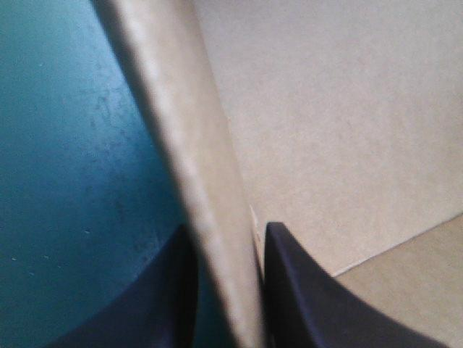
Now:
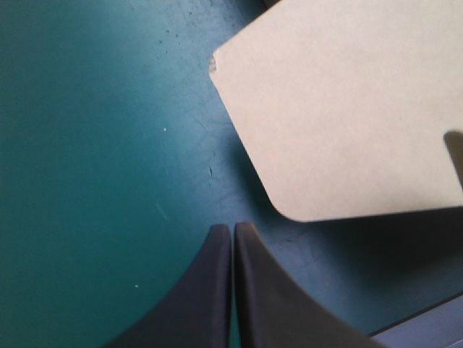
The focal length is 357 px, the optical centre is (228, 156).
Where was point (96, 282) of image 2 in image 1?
out of view
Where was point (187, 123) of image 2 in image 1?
out of view
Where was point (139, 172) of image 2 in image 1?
out of view
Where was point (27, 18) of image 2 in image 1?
out of view
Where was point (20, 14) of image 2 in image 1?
out of view
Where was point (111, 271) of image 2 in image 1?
out of view
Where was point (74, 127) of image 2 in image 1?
out of view
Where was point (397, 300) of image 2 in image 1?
out of view
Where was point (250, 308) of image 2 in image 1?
on the gripper
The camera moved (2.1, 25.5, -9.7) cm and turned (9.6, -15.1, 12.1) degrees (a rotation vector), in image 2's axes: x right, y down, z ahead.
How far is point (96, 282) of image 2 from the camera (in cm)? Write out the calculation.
In image 1: out of view, so can't triangulate
Estimated depth ≈ 29.8 cm
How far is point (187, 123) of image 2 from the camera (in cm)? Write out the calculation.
In image 1: out of view, so can't triangulate
Estimated depth ≈ 32.8 cm
